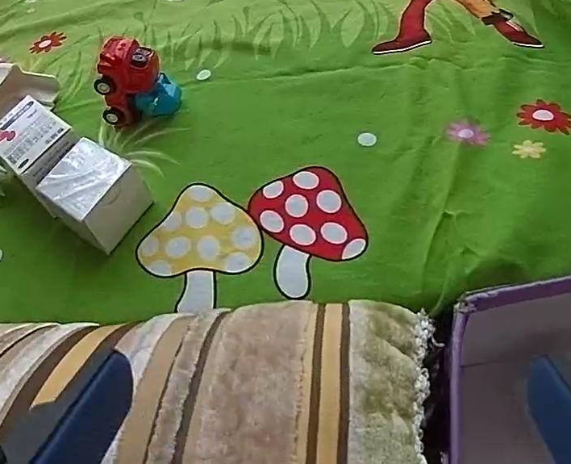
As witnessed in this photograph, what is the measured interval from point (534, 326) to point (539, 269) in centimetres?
3.9

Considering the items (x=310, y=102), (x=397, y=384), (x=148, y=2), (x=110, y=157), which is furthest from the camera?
(x=148, y=2)

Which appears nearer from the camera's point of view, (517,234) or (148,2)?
(517,234)

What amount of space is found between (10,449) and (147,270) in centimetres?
16.9

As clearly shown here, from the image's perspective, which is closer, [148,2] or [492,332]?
[492,332]

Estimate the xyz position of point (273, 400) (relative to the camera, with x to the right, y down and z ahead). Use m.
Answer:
(-0.004, 0.049, 0.140)

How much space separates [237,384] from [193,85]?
22.2 cm

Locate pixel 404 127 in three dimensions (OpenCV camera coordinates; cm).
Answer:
(6.4, -5.7, 26.1)

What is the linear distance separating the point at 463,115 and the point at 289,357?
17.6cm

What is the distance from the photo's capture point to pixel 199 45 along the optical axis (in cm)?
33.0

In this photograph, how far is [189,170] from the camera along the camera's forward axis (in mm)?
270

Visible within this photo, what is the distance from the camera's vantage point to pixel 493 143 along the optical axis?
24.3 centimetres

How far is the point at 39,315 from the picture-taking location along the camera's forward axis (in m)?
0.234

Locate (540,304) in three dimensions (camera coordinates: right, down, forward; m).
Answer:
(0.115, 0.034, 0.203)

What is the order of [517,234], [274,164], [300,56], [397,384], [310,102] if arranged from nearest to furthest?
[397,384], [517,234], [274,164], [310,102], [300,56]

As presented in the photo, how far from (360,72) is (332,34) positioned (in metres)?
0.047

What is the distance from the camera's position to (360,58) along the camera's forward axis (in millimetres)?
298

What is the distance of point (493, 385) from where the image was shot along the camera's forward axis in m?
0.270

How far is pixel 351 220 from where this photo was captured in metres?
0.235

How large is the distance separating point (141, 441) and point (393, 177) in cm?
17.4

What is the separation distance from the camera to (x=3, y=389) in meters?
0.140

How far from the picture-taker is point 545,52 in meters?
0.281

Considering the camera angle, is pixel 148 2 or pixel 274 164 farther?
pixel 148 2
